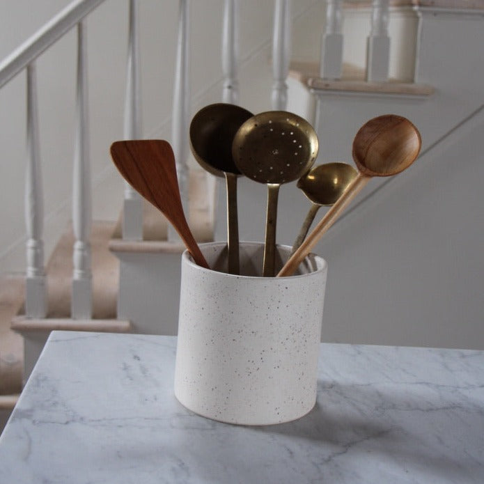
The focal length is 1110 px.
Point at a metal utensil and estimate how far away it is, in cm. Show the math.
Pixel: (220, 159)
Edge pixels: (213, 105), (235, 272)
Apparent size = sqrt((235 - 213)^2 + (272 - 105)^2) = 168 px
True size: about 17.9 cm
Distance = focal length * true size / apparent size = 1110 * 17.9 / 168 = 118.3 cm
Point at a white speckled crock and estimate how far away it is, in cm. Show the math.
Pixel: (248, 337)
Edge pixels: (244, 423), (254, 242)
Apparent size = sqrt((254 - 244)^2 + (423 - 242)^2) = 181 px
True size: about 17.8 cm
Distance = focal length * true size / apparent size = 1110 * 17.8 / 181 = 109.2 cm
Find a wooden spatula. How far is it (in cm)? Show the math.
Pixel: (157, 182)
Edge pixels: (130, 141), (208, 267)
Apparent size = sqrt((208 - 130)^2 + (267 - 141)^2) = 148 px
True size: about 14.4 cm
Distance = focal length * true size / apparent size = 1110 * 14.4 / 148 = 108.0 cm
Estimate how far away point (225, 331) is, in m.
1.075
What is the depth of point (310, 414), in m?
1.124
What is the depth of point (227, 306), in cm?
107.1
